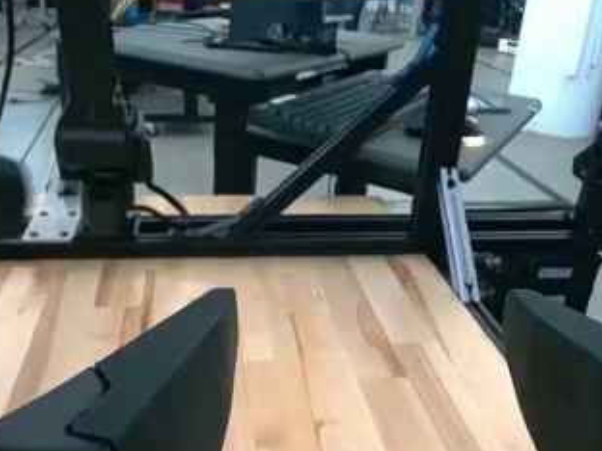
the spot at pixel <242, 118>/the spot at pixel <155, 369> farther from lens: The spot at pixel <242, 118>.
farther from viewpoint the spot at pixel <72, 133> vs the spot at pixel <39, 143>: The spot at pixel <39, 143>.
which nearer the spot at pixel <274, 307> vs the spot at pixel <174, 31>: The spot at pixel <274, 307>.
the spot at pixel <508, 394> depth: 0.506 m.
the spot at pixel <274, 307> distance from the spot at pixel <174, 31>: 0.783 m.
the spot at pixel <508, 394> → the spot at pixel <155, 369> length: 0.484 m.
